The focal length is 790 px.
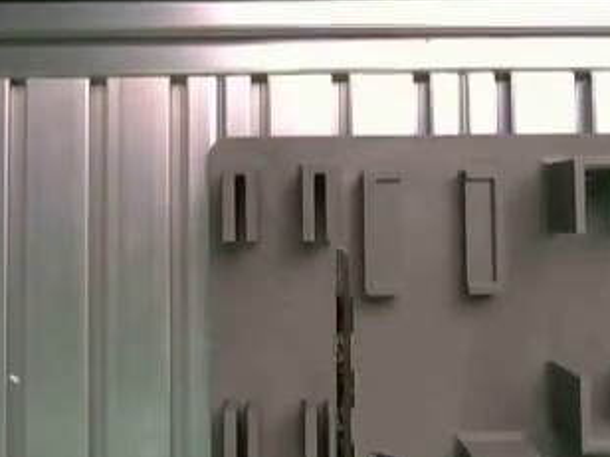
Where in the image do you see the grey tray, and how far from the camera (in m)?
[460, 378], 0.374 m

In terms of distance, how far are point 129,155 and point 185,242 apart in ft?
0.164

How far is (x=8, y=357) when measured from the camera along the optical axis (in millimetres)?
379

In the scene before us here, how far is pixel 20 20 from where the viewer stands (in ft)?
1.231

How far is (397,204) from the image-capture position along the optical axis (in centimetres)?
36.4

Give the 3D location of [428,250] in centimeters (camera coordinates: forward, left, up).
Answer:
(37.3, -5.8, -1.0)

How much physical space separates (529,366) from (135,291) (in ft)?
0.623

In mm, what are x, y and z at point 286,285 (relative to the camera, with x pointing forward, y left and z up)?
(374, 9, -27)

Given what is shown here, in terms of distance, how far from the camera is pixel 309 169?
35.9cm

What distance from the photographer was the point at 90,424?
38.0 cm

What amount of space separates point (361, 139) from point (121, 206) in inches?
4.70

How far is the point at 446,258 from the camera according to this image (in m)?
0.373

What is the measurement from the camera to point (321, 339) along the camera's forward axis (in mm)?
374

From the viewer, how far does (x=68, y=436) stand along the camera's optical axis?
0.380 metres

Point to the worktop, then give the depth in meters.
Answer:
[22,351], 0.379 meters

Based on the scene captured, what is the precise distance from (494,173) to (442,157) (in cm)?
2.6
